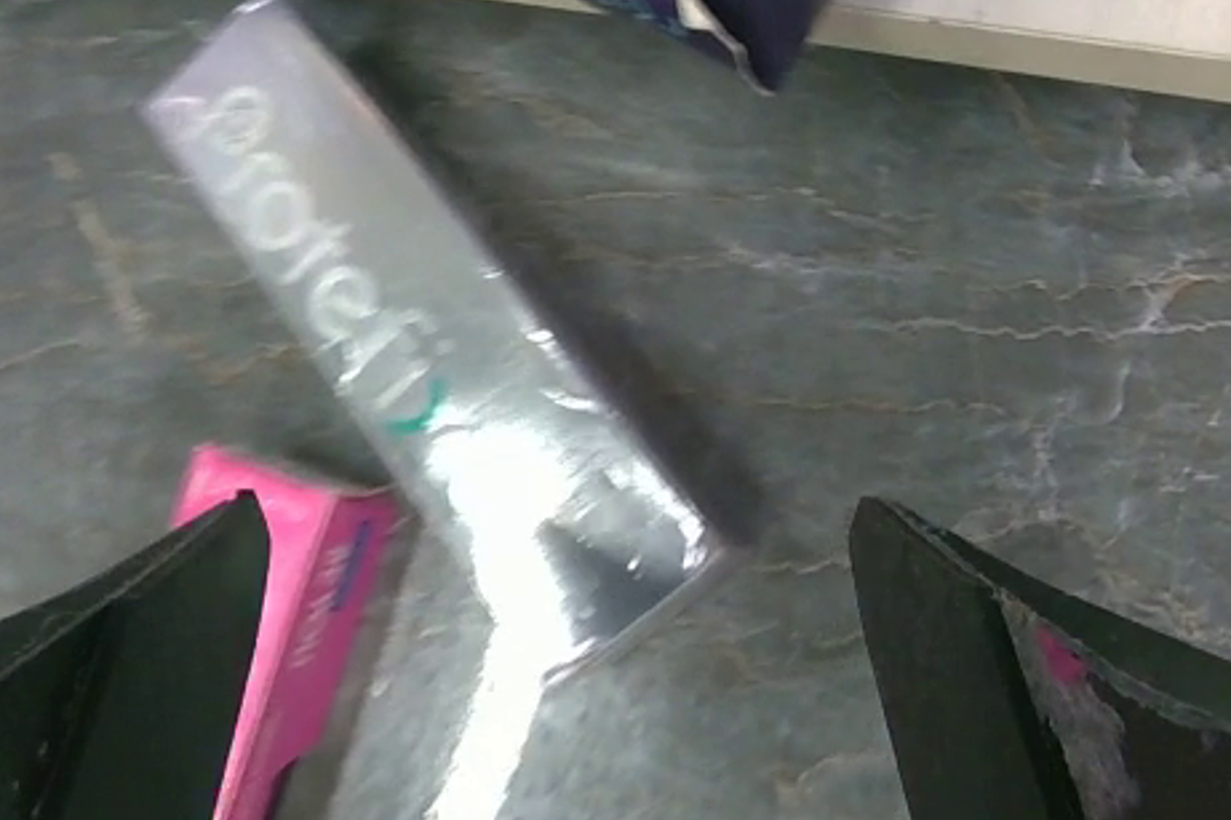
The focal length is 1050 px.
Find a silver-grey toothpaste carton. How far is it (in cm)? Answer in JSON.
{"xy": [503, 436], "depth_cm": 21.1}
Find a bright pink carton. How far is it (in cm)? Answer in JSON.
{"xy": [329, 530], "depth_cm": 23.0}
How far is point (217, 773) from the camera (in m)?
0.130
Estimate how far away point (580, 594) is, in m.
0.202
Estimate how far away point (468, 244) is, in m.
0.219
